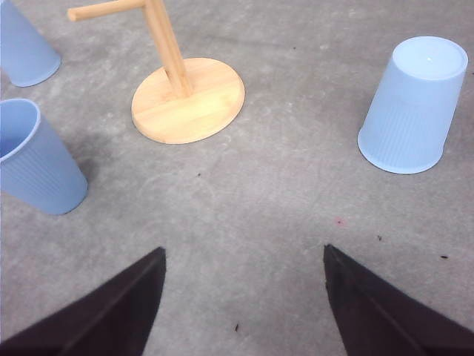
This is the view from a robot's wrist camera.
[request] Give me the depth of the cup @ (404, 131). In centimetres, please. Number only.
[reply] 30.2
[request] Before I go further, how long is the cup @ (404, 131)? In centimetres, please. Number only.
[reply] 12.6
